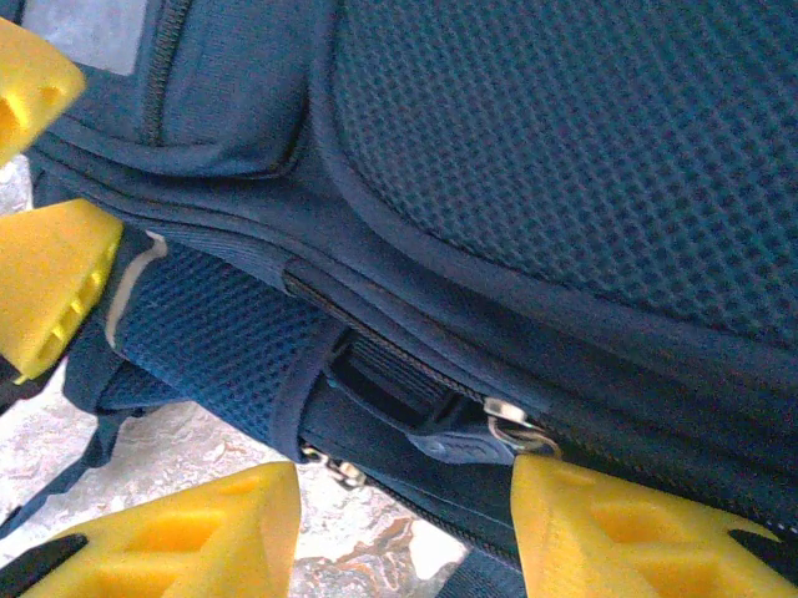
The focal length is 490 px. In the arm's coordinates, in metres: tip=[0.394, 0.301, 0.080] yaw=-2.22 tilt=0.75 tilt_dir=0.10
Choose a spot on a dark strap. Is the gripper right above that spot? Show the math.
Dark strap: pixel (480, 576)
Going straight down, the gripper lands at: (440, 466)
Error right in the image: about -0.011 m (as if seen from straight overhead; perspective puts the point's pixel right of the landing spot)
Error up in the image: about -0.043 m
Image right, in the arm's axes = (cos(yaw), sin(yaw)) = (cos(-2.22), sin(-2.22)) = (-0.605, -0.797)
Image up, in the arm's axes = (-sin(yaw), cos(yaw)) = (0.797, -0.605)
Move = error right * image right + error up * image up = -0.011 * (-0.605, -0.797) + (-0.043) * (0.797, -0.605) = (-0.028, 0.035) m
Goal = tip + move = (0.394, 0.301) + (-0.028, 0.035) = (0.366, 0.336) m
Distance to move = sqrt((-0.028)^2 + 0.035^2) = 0.045 m
Lined up (within 0.02 m)? 0.045 >= 0.02, so no
